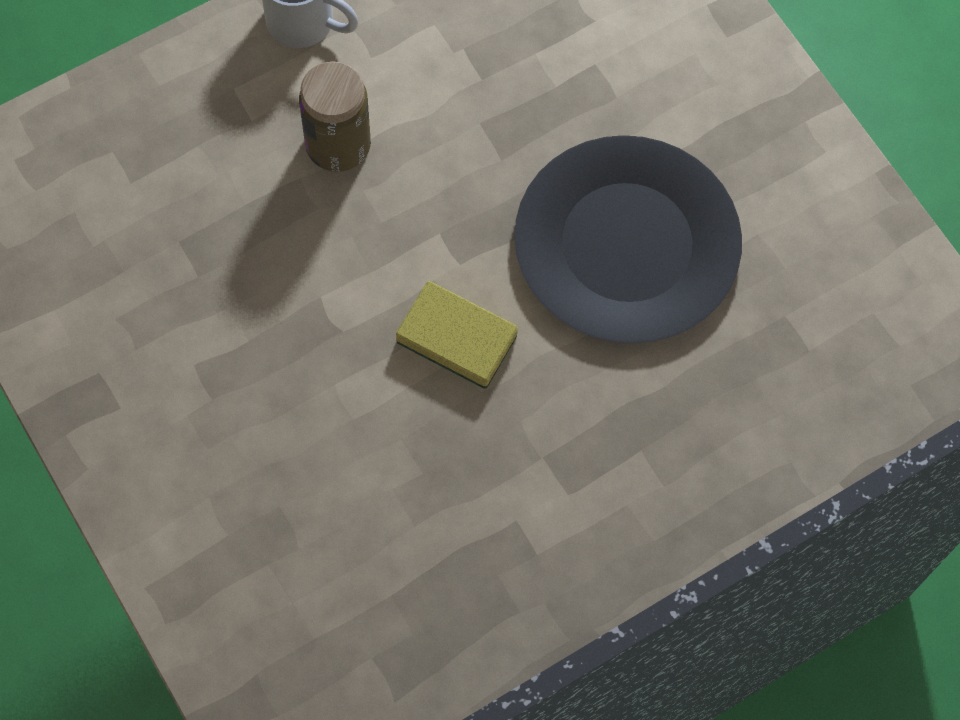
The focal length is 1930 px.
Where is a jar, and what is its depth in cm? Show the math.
Location: (335, 116)
Edge pixels: (301, 119), (368, 114)
Size in pixels = sqrt((368 - 301)^2 + (119 - 114)^2) = 67 px
Real size ≈ 6.6 cm
Distance = focal length * real size / size in pixels = 1930 * 6.6 / 67 = 190.1 cm
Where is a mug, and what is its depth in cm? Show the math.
Location: (305, 20)
Edge pixels: (266, 24), (357, 24)
Size in pixels = 357 - 266 = 91 px
Real size ≈ 9.9 cm
Distance = focal length * real size / size in pixels = 1930 * 9.9 / 91 = 210.0 cm
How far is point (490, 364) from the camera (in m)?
1.896
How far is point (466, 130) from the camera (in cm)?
201.6
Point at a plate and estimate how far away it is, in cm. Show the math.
Location: (628, 239)
Edge pixels: (514, 239), (741, 239)
Size in pixels = 741 - 514 = 227 px
Real size ≈ 23.1 cm
Distance = focal length * real size / size in pixels = 1930 * 23.1 / 227 = 196.4 cm
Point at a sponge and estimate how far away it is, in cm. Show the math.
Location: (456, 334)
Edge pixels: (409, 310), (503, 359)
Size in pixels = sqrt((503 - 409)^2 + (359 - 310)^2) = 106 px
Real size ≈ 10.6 cm
Distance = focal length * real size / size in pixels = 1930 * 10.6 / 106 = 193.0 cm
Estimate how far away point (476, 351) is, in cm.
190.1
